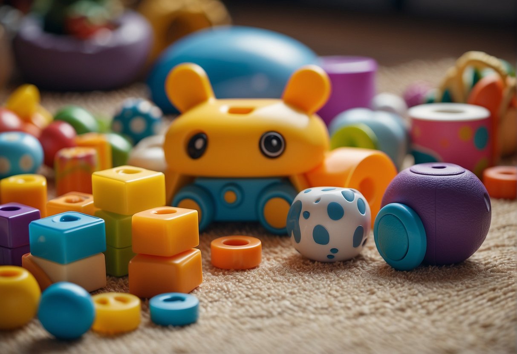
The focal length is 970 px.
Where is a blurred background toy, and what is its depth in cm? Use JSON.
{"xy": [232, 63], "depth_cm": 111.2}
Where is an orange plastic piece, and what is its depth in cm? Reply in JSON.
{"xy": [356, 173], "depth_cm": 79.4}
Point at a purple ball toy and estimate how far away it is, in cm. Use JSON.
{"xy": [431, 216], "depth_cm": 70.0}
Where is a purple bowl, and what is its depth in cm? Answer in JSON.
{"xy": [83, 55], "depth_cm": 130.5}
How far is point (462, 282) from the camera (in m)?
0.69
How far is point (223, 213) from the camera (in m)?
0.81
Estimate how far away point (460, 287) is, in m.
0.69
